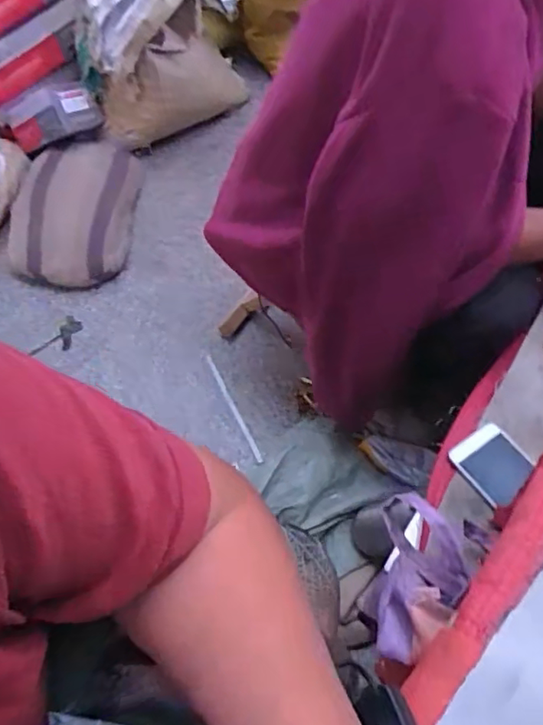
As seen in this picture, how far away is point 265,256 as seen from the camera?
0.869 metres

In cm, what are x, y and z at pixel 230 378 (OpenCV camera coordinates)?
(-8.3, 3.5, 122.4)

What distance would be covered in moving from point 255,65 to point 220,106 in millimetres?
282

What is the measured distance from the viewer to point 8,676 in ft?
0.871

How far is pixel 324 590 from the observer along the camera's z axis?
0.412 metres

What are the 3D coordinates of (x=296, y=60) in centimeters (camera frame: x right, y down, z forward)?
(3.1, -36.6, 72.0)

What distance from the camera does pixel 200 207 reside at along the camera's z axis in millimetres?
1434

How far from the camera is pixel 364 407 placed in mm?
883

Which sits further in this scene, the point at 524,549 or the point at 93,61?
the point at 93,61

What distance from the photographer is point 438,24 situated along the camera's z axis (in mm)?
541

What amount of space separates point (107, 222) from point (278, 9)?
2.342ft

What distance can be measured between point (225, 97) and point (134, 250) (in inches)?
21.04

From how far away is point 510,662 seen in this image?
32.1cm

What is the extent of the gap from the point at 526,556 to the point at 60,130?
1448 mm

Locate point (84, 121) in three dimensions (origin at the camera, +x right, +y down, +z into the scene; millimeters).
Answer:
(-447, -578, 1457)

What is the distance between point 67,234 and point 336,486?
86.9 centimetres

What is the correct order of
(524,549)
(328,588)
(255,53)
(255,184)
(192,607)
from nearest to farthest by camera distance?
(192,607) → (524,549) → (328,588) → (255,184) → (255,53)

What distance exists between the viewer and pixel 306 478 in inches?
37.10

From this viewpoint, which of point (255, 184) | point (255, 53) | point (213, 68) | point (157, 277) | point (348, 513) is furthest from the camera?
point (255, 53)

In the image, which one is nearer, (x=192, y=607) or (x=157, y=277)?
(x=192, y=607)

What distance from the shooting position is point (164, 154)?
5.053 feet

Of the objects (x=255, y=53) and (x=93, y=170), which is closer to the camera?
(x=93, y=170)

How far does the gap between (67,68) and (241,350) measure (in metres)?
0.810
